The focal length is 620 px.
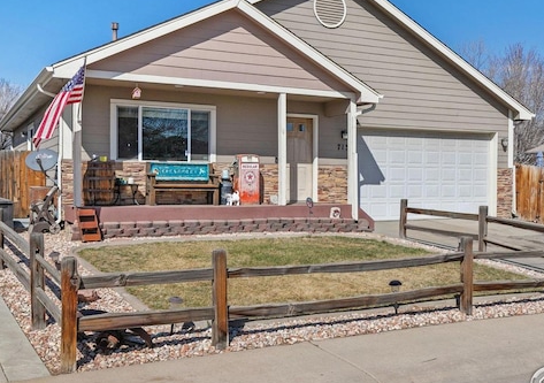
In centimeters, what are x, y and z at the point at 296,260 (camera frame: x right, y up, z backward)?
(39, -111, -995)

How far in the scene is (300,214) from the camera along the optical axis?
13677 millimetres

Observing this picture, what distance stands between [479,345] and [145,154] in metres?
9.43

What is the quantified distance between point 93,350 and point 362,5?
13239mm

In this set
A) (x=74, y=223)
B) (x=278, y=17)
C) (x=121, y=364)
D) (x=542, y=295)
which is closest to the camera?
(x=121, y=364)

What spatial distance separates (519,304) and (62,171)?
9.18 m

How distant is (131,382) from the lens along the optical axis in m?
4.96

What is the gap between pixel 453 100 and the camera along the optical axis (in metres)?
17.1

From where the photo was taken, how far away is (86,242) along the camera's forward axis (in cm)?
1129

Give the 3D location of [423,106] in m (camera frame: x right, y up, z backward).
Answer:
(4.19, 2.35, -16.75)

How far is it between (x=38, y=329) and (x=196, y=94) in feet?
28.4

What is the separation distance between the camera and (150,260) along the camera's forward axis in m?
9.74

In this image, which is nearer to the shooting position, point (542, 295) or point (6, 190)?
point (542, 295)

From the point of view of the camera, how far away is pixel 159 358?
5.54 metres

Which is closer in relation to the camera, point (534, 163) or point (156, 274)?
point (156, 274)

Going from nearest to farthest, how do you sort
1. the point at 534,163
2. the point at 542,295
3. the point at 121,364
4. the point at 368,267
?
the point at 121,364
the point at 368,267
the point at 542,295
the point at 534,163

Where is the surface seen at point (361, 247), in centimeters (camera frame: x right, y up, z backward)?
(169, -106, -1153)

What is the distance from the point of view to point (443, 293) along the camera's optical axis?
6.87 metres

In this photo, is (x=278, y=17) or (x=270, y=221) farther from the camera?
(x=278, y=17)

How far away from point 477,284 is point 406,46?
1097 centimetres

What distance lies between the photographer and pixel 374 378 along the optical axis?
5.09 metres

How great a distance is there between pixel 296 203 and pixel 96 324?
9.93m

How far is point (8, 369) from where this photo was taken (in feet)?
17.0
